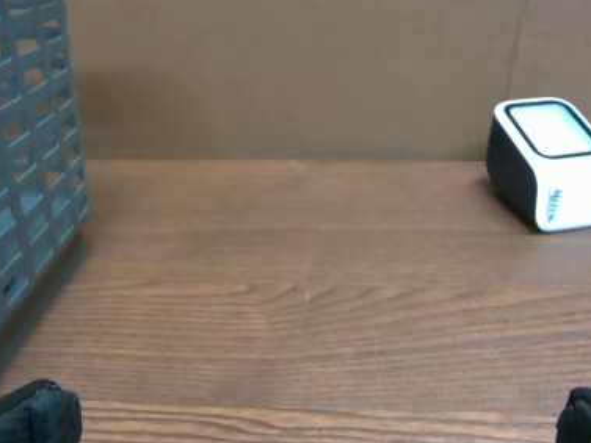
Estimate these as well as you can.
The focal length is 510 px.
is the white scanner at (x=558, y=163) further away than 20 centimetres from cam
Yes.
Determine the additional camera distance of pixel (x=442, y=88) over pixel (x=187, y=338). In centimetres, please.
It's 21.8 centimetres farther away.
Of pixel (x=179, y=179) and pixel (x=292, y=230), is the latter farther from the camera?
No.
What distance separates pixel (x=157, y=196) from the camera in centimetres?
Somewhere near 55.6 centimetres.
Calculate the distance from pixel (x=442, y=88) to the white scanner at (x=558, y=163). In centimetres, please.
About 18.0 centimetres.
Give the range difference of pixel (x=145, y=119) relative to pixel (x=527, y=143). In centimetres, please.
18.3 centimetres more distance.
